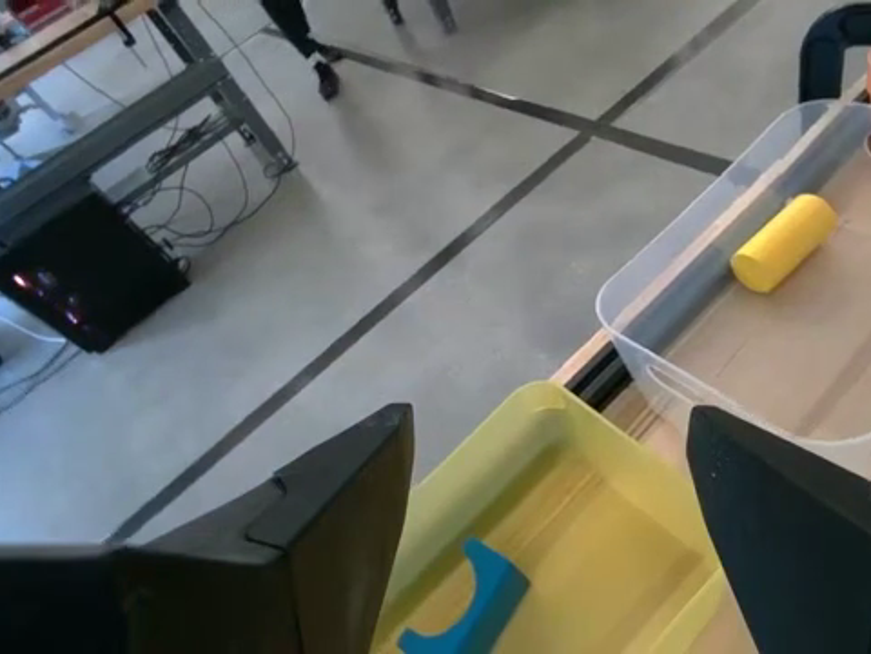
Which way does the yellow cylinder seen at (801,226) travel if it's shoved outward, away from the photo's middle, left or right?
Answer: right
If this photo were rotated 180 degrees, would the yellow cylinder seen at (801,226) end up left of centre?
Answer: yes
